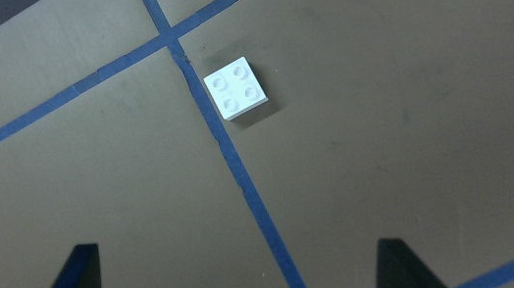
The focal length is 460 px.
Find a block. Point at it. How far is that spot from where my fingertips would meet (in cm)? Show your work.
Where the fingertips would meet: at (235, 253), depth ≈ 16.0 cm
Block: at (235, 91), depth ≈ 30.4 cm
Forward = object depth − fingertip depth = 30.4 − 16.0 = 14.4 cm
Right of the fingertips ≈ 1.1 cm
Down from the fingertips ≈ -5.6 cm
Total distance = √(forward² + right² + down²) = √(14.4² + 1.1² + (-5.6)²) = 15.5 cm
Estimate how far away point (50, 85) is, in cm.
36.0
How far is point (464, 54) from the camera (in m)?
0.29
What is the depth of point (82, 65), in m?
0.35
